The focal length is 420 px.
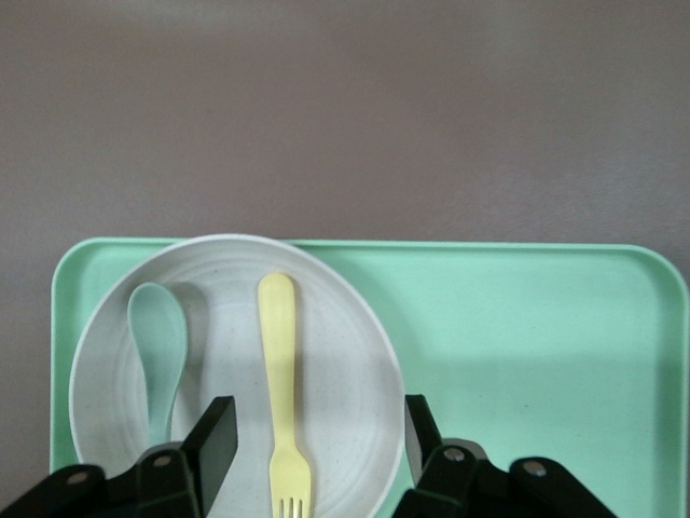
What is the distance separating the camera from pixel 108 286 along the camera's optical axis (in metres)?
0.268

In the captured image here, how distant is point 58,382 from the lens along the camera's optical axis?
264mm

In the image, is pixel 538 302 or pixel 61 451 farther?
pixel 61 451

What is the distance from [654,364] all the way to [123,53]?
15.03 inches

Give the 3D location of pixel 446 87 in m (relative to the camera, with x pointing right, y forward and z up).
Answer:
(0.060, 0.252, 0.105)

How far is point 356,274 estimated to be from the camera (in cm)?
25.4

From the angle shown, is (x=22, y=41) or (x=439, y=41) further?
(x=22, y=41)

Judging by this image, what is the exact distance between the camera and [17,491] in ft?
0.910

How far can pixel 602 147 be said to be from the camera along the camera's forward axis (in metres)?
0.243

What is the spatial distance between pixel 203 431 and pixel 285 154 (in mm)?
179

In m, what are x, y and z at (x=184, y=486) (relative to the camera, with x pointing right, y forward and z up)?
(-0.039, 0.099, -0.054)

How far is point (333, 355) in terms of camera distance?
0.828 ft

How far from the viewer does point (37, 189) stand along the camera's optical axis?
0.280 m

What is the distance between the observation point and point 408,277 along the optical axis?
25.1 cm

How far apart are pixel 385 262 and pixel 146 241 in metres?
0.148

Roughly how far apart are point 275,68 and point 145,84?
8.8 centimetres

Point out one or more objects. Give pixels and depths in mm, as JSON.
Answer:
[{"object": "plate", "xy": [346, 356], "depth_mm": 251}, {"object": "spoon", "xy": [159, 350], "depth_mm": 249}, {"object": "fork", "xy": [279, 377], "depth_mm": 248}]
